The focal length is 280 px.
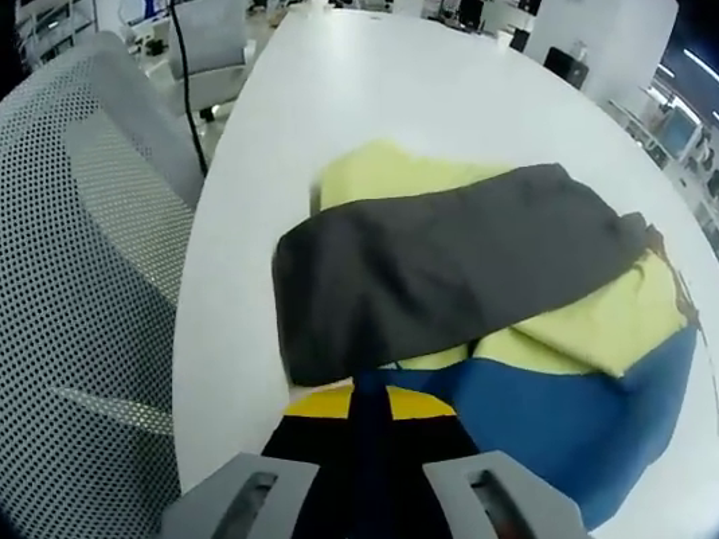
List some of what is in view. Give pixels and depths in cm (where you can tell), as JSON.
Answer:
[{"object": "mesh chair", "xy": [54, 277]}, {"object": "table", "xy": [390, 89], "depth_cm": 31.2}, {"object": "garment", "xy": [471, 277], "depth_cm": 14.9}]

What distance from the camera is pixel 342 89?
0.296 meters

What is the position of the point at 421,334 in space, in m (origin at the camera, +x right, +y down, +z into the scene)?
(0.030, 0.031, 0.133)

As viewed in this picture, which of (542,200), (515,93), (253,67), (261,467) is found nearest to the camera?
(261,467)

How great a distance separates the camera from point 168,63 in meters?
0.993

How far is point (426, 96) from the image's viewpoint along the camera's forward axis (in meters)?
0.314

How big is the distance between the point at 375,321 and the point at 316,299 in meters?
0.030

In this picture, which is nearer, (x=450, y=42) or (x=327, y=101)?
(x=327, y=101)

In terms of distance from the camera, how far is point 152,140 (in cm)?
15.7

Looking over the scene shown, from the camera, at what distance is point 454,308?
140mm

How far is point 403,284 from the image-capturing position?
0.144 metres

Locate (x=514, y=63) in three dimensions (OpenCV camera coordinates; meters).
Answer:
(0.506, -0.683, 0.655)

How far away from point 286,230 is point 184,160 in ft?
0.403

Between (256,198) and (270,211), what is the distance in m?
0.018

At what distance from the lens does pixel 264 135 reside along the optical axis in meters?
0.225

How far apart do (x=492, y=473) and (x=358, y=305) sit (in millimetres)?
98

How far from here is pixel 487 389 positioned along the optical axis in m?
0.110

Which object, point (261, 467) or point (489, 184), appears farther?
point (489, 184)
